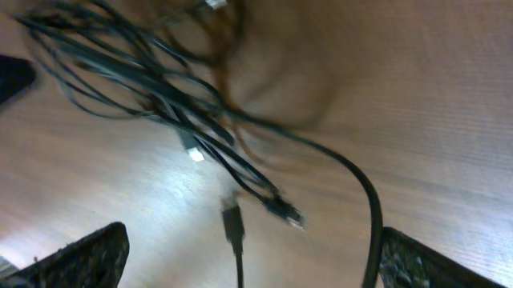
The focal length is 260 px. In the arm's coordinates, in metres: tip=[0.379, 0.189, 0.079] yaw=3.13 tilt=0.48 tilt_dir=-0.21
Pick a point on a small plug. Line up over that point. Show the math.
Small plug: pixel (280, 208)
Going straight down, the gripper lands at: (316, 157)
Error right in the image ≈ -0.022 m
Error up in the image ≈ -0.046 m
Image right, in the arm's axes = (cos(yaw), sin(yaw)) = (cos(3.13), sin(3.13)) = (-1.000, 0.012)
Image up, in the arm's axes = (-sin(yaw), cos(yaw)) = (-0.012, -1.000)
Move = error right · image right + error up · image up = -0.022 · (-1.000, 0.012) + (-0.046) · (-0.012, -1.000) = (0.023, 0.046) m
New position = tip + move = (0.379, 0.189) + (0.023, 0.046) = (0.402, 0.235) m
Length of the move = √(0.023² + 0.046²) = 0.051 m
Lined up before the move (within 0.02 m)? 0.051 ≥ 0.02, so no
